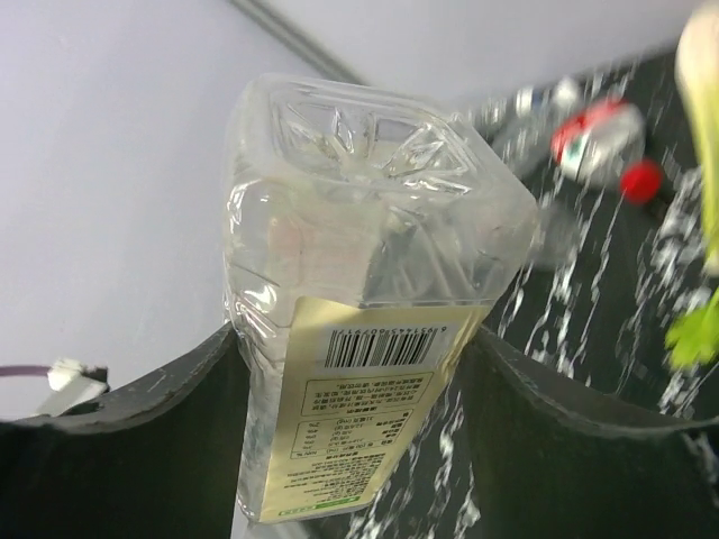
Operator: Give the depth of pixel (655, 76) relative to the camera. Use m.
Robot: 0.504 m
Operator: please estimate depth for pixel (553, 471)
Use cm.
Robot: 7.1 cm
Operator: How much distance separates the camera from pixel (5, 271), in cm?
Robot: 58.8 cm
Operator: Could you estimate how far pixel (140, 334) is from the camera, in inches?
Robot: 26.7 in
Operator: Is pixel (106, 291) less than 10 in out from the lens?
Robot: No
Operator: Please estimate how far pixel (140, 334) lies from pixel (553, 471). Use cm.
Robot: 71.6 cm
